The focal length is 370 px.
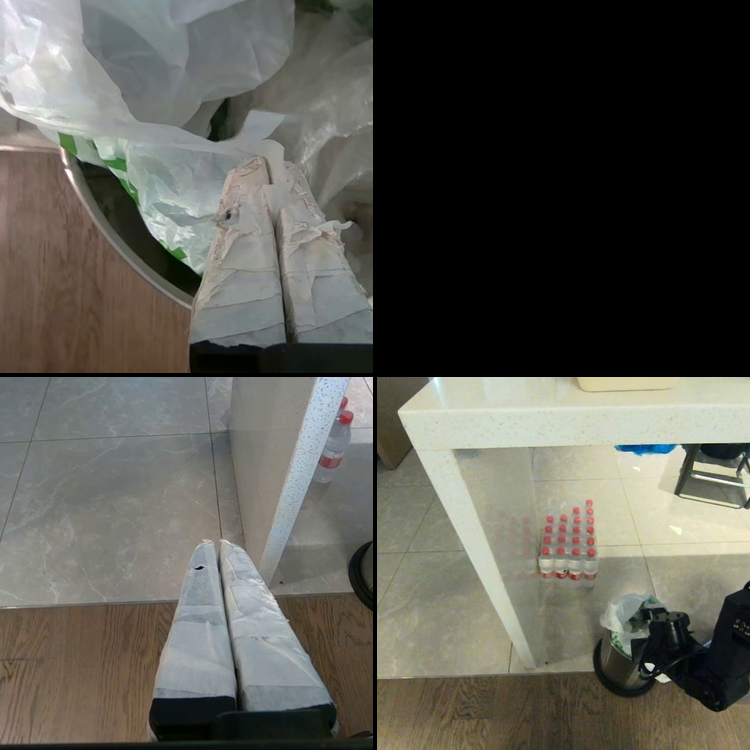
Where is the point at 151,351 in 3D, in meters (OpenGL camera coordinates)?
(-0.044, -0.214, -0.479)

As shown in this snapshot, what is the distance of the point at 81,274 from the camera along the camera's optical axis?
0.497 meters

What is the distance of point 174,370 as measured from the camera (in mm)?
478

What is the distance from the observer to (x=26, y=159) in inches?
20.10

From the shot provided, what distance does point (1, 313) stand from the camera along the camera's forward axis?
0.522 metres

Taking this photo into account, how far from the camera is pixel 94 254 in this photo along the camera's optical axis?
0.493m

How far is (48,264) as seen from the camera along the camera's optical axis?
0.506 metres

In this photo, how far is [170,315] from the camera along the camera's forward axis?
0.474m

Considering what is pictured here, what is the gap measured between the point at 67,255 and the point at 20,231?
0.232 feet

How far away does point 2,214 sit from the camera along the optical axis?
0.518 metres

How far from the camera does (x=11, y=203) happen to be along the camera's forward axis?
51.5 centimetres

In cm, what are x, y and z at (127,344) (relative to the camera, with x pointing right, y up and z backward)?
(-7.5, -20.6, -48.6)

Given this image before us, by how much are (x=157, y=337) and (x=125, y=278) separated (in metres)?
0.087

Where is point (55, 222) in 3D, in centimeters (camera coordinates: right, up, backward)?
(-16.9, -4.7, -50.4)
